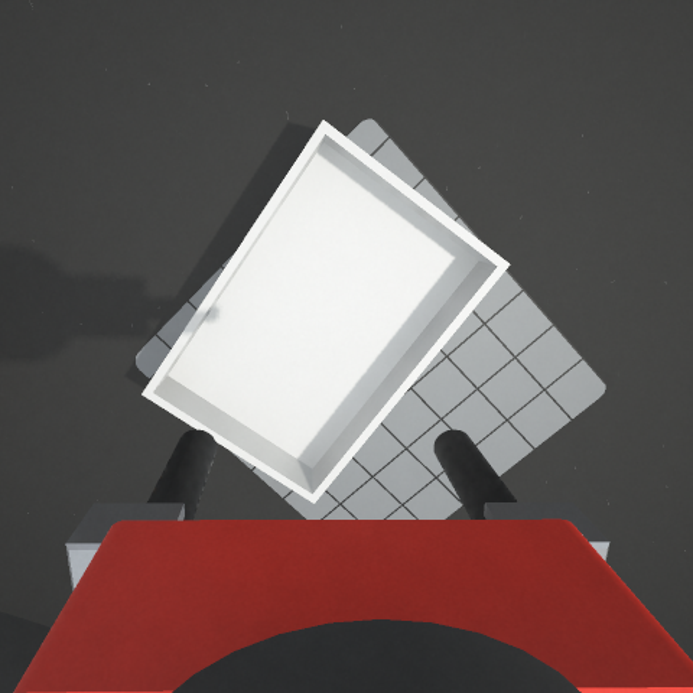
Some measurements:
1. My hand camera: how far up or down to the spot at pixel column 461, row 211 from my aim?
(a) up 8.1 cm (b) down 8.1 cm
a
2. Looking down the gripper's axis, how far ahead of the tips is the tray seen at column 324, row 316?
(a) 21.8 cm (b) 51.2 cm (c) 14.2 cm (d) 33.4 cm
a
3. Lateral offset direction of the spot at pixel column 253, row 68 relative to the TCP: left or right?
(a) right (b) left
b
